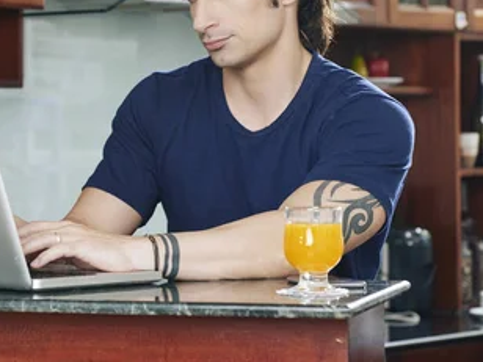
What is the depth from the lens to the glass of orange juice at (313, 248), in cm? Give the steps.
Opposite edges: (312, 206), (312, 302)
Actual size parallel to the image plane ≈ 12.2 cm
Size in the image = 302 − 206 = 96 px
Focal length ≈ 1550 px
Depth = focal length × actual size ÷ size in the image = 1550 × 12.2 ÷ 96 = 197.0 cm
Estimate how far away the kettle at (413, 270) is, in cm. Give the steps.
Opposite edges: (410, 227), (412, 311)
Actual size parallel to the image plane ≈ 24.2 cm
Size in the image = √((412 − 410)² + (311 − 227)²) = 84 px
Depth = focal length × actual size ÷ size in the image = 1550 × 24.2 ÷ 84 = 446.5 cm
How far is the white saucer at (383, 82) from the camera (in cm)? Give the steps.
Opposite edges: (369, 81), (404, 80)
Actual size parallel to the image plane ≈ 9.9 cm
Size in the image = √((404 − 369)² + (81 − 80)²) = 35 px
Depth = focal length × actual size ÷ size in the image = 1550 × 9.9 ÷ 35 = 438.4 cm
